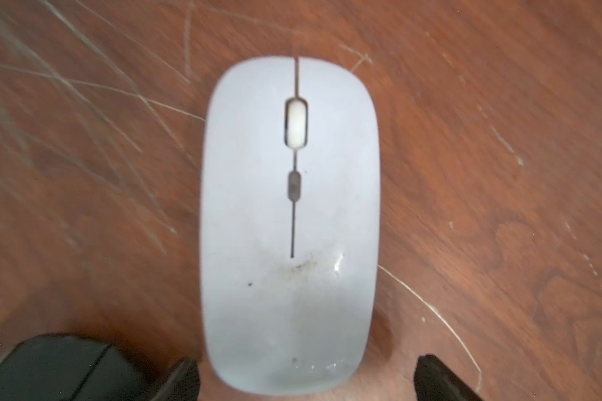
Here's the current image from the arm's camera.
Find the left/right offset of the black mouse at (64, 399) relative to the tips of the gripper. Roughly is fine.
79 mm left, roughly.

